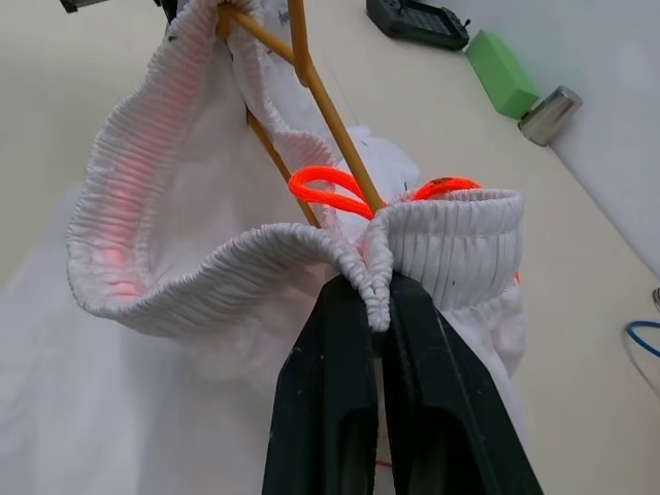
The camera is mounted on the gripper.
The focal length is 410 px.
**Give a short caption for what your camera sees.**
Black gripper holding white elastic-edged fabric

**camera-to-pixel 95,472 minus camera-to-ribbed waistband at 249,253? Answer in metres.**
0.089 m

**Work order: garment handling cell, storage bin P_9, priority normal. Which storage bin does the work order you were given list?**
P_9

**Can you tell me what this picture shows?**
Black gripper jaws pinch the gathered elastic edge of a white garment with an orange cord, near thin tan rods, on a pale surface with a green block and a metal cylinder in the background.

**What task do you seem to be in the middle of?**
I seem to be handling a white garment by its elastic edge, perhaps putting it on or taking it off a tan rod frame.

